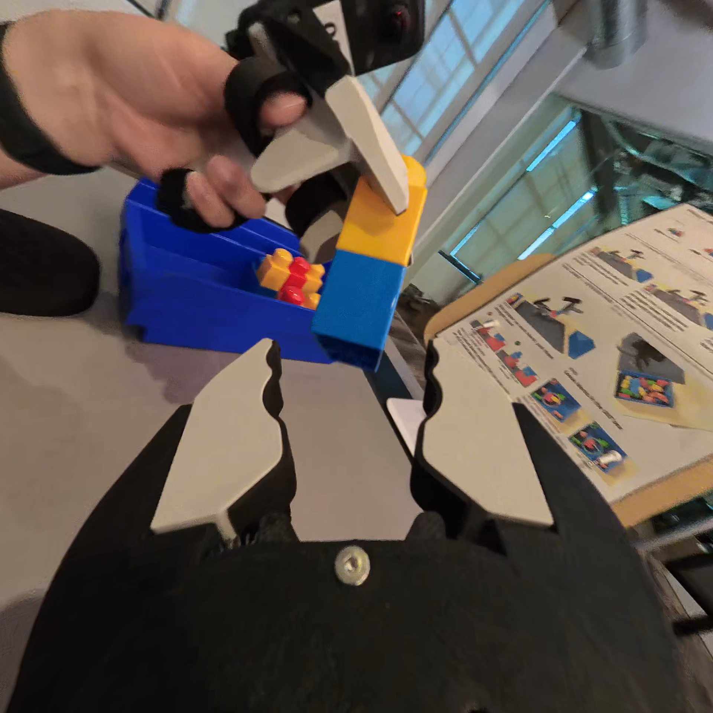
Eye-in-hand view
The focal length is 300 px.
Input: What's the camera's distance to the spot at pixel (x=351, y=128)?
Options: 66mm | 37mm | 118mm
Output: 118mm
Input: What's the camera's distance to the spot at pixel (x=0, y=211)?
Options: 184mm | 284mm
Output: 284mm
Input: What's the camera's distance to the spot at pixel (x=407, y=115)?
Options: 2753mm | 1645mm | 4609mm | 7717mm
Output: 2753mm
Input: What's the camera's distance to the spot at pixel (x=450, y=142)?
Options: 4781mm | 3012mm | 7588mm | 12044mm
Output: 3012mm
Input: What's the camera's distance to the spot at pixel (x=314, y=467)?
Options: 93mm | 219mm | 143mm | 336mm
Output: 336mm
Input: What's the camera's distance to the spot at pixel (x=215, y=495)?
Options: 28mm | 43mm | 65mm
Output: 65mm
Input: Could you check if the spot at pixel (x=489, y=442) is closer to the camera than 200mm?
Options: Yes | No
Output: Yes
